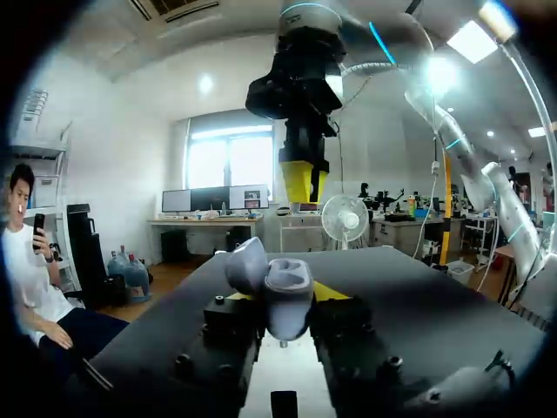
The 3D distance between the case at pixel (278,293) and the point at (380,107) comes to 362 centimetres.
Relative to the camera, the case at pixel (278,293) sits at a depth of 8 centimetres.
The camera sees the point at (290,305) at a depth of 8 centimetres.
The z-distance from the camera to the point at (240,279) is 8 centimetres.
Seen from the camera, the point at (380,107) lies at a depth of 261 centimetres.
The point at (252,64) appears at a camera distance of 163 centimetres.
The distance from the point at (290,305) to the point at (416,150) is 364 centimetres.
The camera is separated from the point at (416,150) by 259 centimetres.
